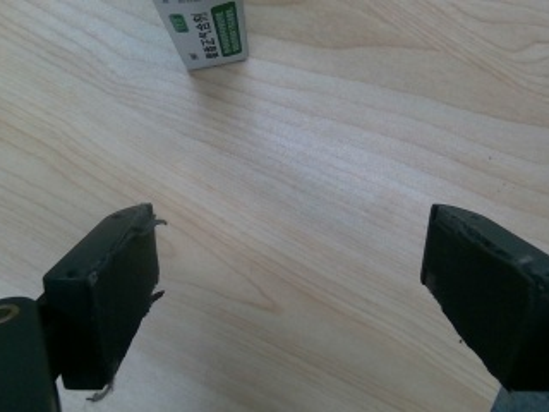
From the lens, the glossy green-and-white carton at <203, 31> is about 13.2 centimetres away.
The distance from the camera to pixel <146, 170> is 15.9 centimetres.
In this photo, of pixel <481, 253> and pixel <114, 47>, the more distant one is pixel <114, 47>.
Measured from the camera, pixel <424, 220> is 16.5 centimetres away.
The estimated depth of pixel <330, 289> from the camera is 16.0 centimetres.
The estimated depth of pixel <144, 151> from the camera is 15.9 centimetres.
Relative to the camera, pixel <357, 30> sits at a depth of 16.8 centimetres.
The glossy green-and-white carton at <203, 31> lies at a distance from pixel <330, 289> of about 11.3 centimetres.
